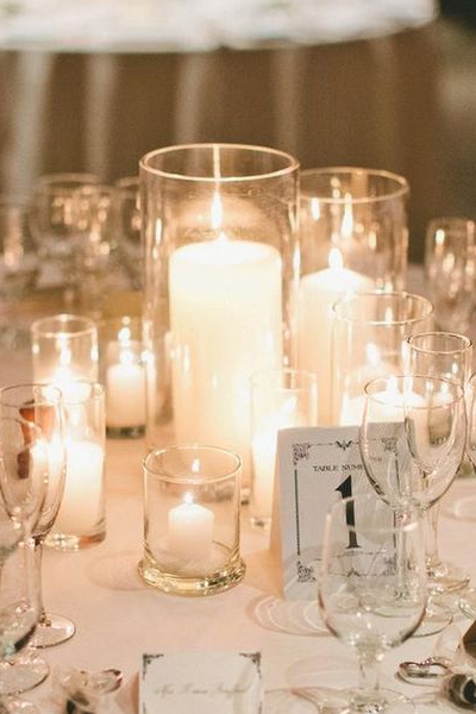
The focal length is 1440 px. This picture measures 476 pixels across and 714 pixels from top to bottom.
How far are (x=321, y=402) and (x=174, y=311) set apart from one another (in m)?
0.27

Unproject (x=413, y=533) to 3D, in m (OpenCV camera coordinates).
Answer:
(0.15, 0.15, 1.25)

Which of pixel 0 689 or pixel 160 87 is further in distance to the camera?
pixel 160 87

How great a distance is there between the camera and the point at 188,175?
189 cm

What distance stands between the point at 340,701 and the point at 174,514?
1.04 ft

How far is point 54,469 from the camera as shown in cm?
144

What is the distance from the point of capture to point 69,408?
171 cm

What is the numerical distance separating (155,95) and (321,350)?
2.15m

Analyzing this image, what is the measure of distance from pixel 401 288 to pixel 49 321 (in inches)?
19.9

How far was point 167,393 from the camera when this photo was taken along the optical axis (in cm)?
192

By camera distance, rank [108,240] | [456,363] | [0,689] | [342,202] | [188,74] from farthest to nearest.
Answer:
[188,74], [108,240], [342,202], [456,363], [0,689]

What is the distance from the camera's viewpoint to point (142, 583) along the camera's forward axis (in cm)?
161

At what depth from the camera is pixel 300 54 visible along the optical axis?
4.02 metres

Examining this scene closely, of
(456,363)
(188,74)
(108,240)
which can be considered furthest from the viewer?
(188,74)

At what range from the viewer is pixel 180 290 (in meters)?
1.81

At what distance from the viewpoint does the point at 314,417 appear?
178 cm

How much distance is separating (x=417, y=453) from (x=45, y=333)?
66cm

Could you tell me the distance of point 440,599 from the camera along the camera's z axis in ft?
5.17

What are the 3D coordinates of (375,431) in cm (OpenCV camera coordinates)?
(15, 8, 152)

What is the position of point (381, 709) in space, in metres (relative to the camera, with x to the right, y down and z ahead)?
(0.14, 0.33, 1.34)

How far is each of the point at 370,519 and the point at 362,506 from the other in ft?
0.06

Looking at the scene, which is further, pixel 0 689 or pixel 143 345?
pixel 143 345

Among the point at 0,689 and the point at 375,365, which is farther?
the point at 375,365
